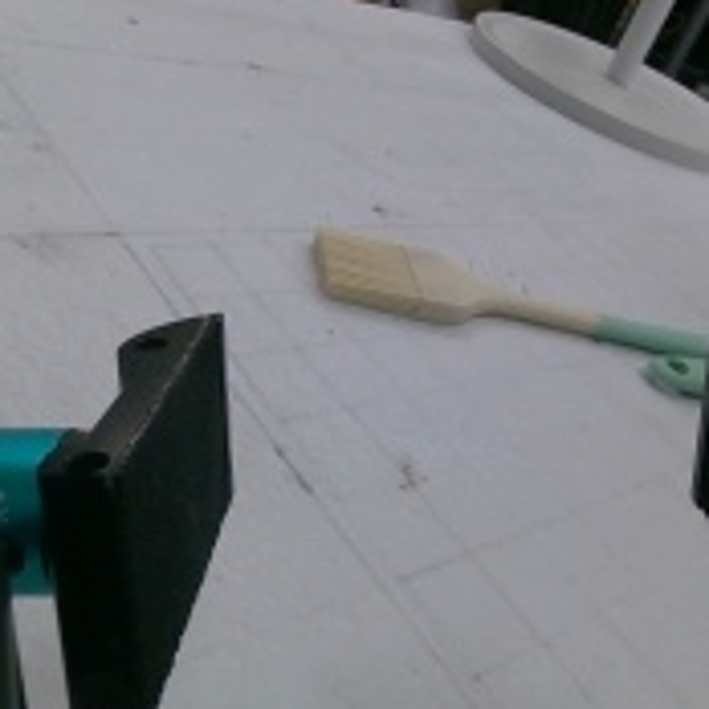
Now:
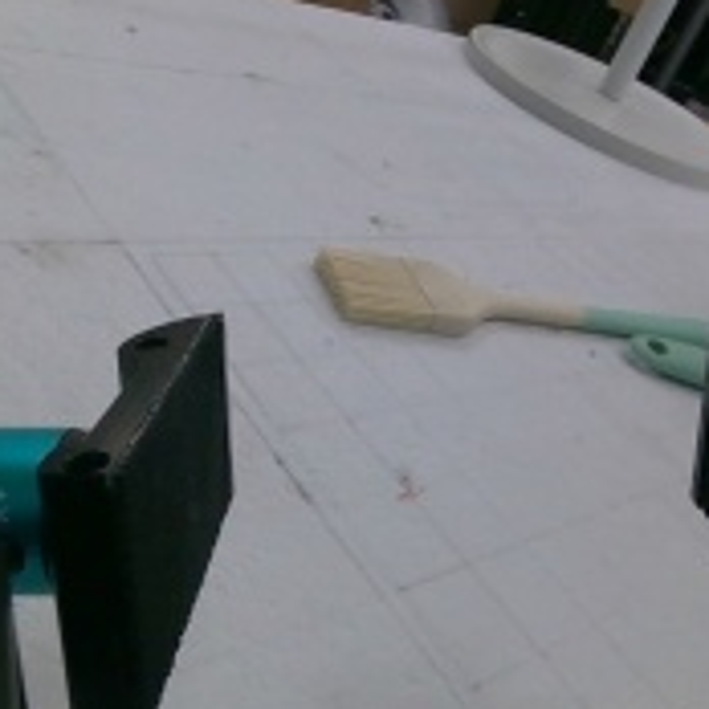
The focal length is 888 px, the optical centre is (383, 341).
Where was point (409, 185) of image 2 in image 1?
[412, 173]
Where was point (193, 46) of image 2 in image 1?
[194, 37]
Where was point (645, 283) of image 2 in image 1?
[652, 269]
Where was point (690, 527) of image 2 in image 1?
[693, 521]
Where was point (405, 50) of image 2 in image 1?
[410, 38]
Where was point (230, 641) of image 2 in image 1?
[229, 633]
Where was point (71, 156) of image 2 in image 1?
[71, 149]
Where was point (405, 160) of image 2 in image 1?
[408, 149]
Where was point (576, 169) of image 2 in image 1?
[582, 155]
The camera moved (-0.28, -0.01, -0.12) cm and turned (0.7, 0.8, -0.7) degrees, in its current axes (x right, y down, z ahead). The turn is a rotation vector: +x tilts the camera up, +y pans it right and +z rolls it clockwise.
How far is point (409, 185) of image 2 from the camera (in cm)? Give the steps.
Match in image 1: (412, 173)
Lens distortion: small
Corrected for the turn = (412, 173) rotated by (-0.7, -0.8, 0.7) degrees = (402, 185)
Shift in x = 402 - 409 = -7 px, too small to triangulate
Depth by eye ~ 36.1 cm
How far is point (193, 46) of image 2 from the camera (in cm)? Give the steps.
Match in image 1: (194, 37)
Lens distortion: small
Corrected for the turn = (194, 37) rotated by (-0.7, -0.8, 0.7) degrees = (185, 46)
Shift in x = 185 - 193 = -8 px, too small to triangulate
Depth by eye ~ 39.5 cm
